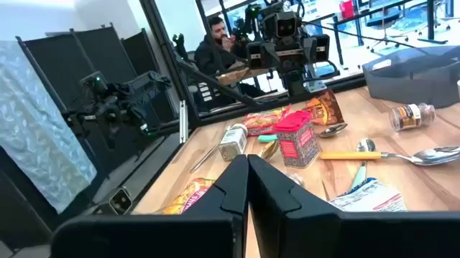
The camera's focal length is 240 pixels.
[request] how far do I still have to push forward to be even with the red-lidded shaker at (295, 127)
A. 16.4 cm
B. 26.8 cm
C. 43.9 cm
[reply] B. 26.8 cm
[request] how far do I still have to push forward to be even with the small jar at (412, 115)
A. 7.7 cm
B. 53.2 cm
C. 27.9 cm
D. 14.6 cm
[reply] C. 27.9 cm
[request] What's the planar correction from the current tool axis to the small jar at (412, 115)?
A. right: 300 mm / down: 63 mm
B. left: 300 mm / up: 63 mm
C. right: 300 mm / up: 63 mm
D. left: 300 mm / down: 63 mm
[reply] A. right: 300 mm / down: 63 mm
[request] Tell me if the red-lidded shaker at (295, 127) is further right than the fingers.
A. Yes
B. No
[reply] A. Yes
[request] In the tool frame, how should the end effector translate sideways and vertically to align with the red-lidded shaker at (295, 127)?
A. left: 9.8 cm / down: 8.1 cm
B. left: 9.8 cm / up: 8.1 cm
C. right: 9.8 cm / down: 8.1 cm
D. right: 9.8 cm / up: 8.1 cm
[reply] C. right: 9.8 cm / down: 8.1 cm
